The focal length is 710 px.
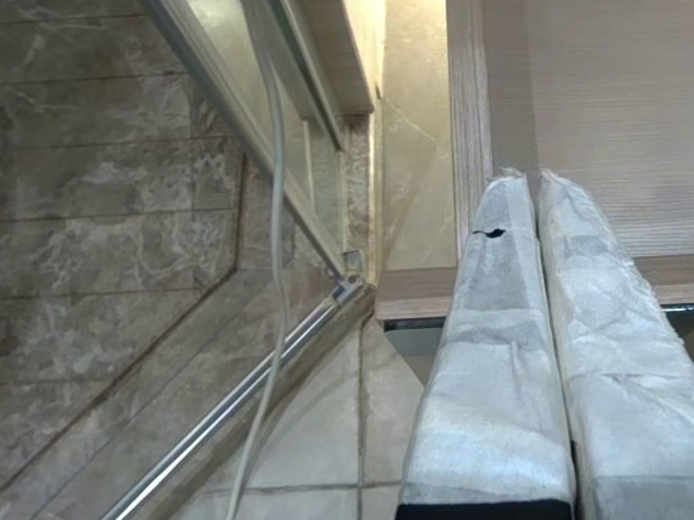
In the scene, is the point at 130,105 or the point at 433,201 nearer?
the point at 433,201

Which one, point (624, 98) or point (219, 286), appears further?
point (219, 286)

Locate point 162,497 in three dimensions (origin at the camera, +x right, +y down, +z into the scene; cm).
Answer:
(-14.7, 19.3, 61.2)

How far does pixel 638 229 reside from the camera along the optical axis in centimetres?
39.5

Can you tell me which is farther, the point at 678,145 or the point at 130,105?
the point at 130,105

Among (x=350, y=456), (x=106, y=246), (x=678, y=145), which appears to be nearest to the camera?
(x=678, y=145)

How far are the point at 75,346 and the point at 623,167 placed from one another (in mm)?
498

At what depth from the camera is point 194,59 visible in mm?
310

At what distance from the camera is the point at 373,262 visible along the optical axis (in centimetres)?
64.4

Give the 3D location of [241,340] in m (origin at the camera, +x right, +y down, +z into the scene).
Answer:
(-0.090, 0.071, 0.650)

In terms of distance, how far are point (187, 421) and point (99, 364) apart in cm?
9.6

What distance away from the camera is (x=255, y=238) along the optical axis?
683 mm

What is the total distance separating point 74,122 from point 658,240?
1.935 ft

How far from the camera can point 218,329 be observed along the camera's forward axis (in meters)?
0.66

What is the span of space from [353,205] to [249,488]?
0.853 ft

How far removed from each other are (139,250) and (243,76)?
1.128ft

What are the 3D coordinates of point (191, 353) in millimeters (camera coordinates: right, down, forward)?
(-133, 82, 653)

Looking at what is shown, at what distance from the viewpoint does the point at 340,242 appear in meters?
0.64

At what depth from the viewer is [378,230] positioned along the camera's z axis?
2.153 feet

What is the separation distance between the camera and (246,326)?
0.65 meters

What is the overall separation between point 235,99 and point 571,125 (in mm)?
201

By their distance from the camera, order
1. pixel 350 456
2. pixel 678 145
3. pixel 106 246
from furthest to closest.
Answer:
pixel 106 246, pixel 350 456, pixel 678 145

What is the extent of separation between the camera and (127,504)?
23.94 inches
